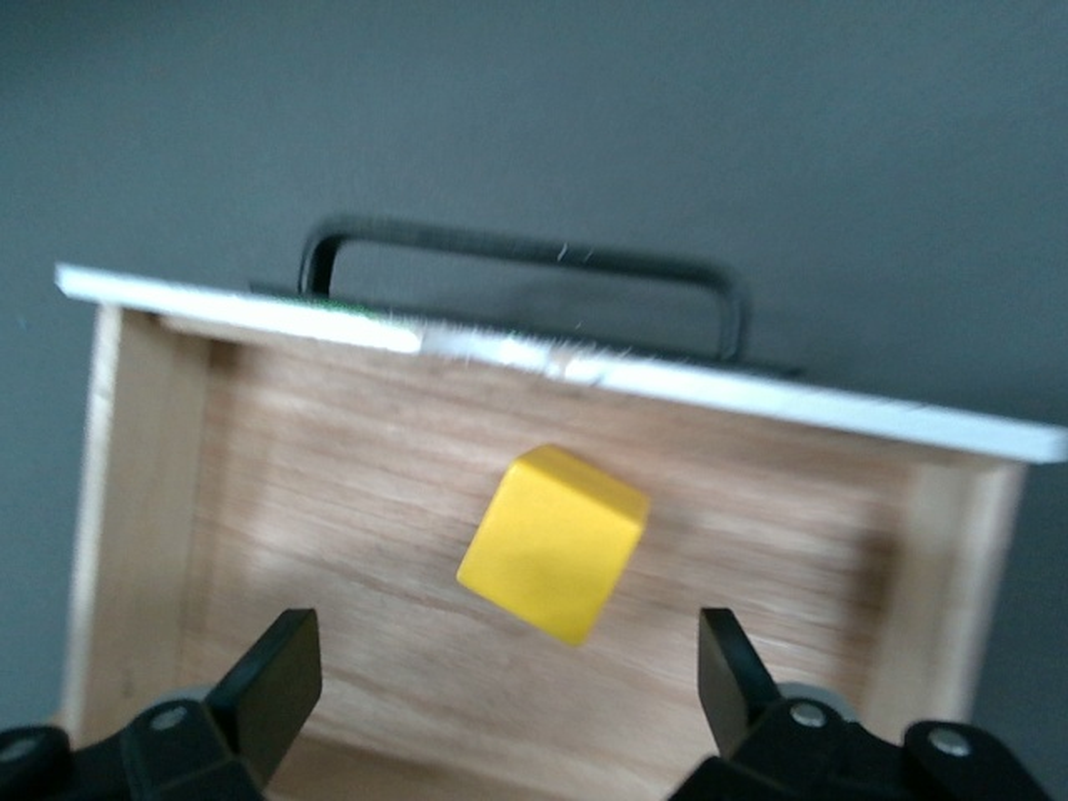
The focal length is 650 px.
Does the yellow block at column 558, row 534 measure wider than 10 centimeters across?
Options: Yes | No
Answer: No
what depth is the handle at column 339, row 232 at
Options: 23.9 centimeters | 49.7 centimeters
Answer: 23.9 centimeters
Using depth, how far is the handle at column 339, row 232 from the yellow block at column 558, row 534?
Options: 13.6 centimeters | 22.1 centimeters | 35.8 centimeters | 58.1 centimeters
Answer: 13.6 centimeters
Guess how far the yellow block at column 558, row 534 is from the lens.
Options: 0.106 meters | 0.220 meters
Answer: 0.220 meters
